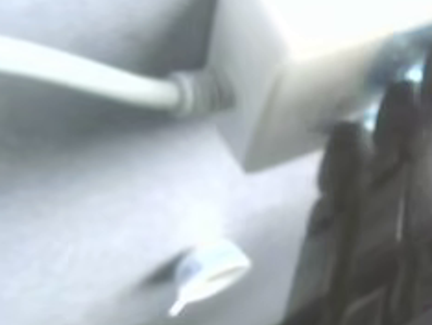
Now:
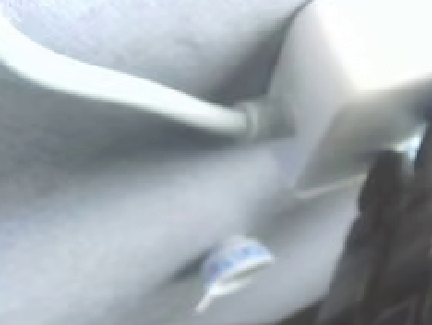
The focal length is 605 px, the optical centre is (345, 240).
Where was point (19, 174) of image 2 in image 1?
out of view
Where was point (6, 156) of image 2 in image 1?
out of view
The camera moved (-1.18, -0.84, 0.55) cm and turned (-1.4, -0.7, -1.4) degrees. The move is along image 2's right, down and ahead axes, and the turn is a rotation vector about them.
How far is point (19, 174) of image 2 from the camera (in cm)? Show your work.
In image 1: out of view, so can't triangulate
Depth by eye ≈ 16.7 cm
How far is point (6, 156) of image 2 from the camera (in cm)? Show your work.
In image 1: out of view, so can't triangulate
Depth by eye ≈ 15.6 cm
